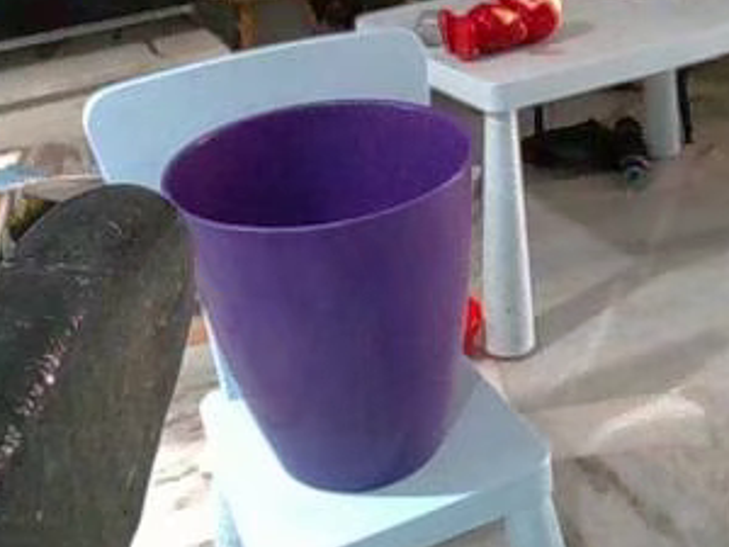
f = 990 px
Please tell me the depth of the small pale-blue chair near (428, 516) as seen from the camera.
89.8 cm
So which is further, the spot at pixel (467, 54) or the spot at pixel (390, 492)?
The spot at pixel (467, 54)
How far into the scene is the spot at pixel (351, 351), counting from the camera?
83.2 cm
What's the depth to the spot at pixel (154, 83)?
97.3 cm
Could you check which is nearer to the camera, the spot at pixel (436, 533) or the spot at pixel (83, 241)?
The spot at pixel (83, 241)
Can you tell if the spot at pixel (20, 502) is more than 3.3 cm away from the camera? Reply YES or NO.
YES
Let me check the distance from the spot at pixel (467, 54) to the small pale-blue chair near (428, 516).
76.7 cm
